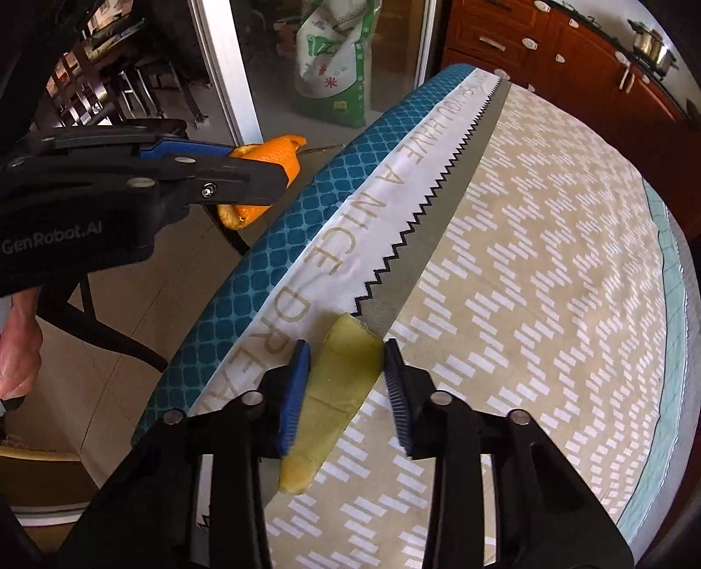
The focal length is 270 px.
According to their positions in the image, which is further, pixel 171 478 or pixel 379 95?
pixel 379 95

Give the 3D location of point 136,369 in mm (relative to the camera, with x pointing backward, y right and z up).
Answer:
(-623, -661, -276)

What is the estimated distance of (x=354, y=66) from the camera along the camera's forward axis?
2.339ft

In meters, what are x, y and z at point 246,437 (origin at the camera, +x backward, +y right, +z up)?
(-0.055, -0.025, -0.039)

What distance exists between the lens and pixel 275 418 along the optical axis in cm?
6.8

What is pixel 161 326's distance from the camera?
0.701 m

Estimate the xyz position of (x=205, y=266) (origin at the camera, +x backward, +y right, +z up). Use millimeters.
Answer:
(-772, -449, 50)

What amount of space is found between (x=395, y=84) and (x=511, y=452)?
1.204m

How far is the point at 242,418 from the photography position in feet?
0.203

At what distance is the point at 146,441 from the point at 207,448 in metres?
0.018

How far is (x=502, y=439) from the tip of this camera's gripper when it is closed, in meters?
0.085

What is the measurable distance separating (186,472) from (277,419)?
31 millimetres

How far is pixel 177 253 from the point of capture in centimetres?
80.2

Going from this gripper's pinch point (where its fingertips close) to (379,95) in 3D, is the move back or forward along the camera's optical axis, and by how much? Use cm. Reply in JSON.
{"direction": "forward", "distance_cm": 77.7}

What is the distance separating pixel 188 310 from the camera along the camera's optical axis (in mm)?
719

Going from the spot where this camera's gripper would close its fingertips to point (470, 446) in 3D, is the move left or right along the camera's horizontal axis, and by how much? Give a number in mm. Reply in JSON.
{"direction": "right", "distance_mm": 29}

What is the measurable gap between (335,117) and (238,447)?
109.8 cm

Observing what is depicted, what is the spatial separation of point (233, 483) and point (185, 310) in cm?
82.7

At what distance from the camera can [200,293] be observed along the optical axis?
737 millimetres

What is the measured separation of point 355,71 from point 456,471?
3.443 ft

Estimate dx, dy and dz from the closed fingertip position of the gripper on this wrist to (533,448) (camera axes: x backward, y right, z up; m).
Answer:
(0.081, 0.049, -0.008)

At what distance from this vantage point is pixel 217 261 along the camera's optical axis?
77.4 centimetres

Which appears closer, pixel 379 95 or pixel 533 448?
pixel 533 448

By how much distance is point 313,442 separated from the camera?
0.101 m
